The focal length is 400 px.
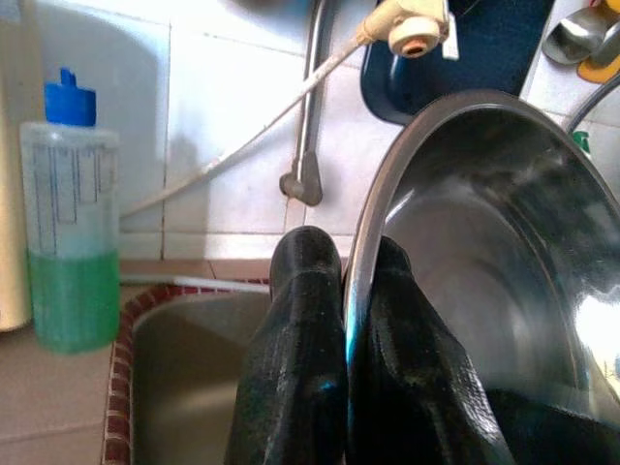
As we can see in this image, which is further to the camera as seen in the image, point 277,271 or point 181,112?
point 181,112

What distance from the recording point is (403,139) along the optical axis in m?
0.094

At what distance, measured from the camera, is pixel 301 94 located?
16.06 inches

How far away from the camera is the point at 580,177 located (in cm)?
15.8

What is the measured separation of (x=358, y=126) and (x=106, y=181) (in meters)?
0.361

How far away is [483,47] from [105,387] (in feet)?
1.916

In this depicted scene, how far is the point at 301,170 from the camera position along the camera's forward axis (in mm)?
468

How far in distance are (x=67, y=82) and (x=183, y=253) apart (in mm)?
264

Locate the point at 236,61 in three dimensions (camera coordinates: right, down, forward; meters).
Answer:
(-0.089, -0.203, 0.455)

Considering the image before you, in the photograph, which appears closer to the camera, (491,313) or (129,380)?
(491,313)

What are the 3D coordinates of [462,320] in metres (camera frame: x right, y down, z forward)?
(0.065, 0.038, 0.167)

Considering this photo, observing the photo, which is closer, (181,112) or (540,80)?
(181,112)

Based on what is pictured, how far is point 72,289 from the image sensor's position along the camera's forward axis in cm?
28.2

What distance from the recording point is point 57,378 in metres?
0.272

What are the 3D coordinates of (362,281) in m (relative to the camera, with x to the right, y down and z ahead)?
(0.010, 0.009, 0.074)

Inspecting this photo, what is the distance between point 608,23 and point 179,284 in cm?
72.3

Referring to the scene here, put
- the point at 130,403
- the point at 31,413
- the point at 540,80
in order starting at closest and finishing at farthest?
the point at 31,413, the point at 130,403, the point at 540,80

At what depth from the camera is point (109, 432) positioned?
24.0 centimetres

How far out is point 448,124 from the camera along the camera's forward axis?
0.375 ft

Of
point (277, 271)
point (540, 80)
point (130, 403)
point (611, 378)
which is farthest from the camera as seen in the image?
point (540, 80)

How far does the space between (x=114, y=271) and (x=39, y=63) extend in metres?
0.185

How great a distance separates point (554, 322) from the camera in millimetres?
182

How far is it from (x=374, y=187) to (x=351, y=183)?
19.16 inches
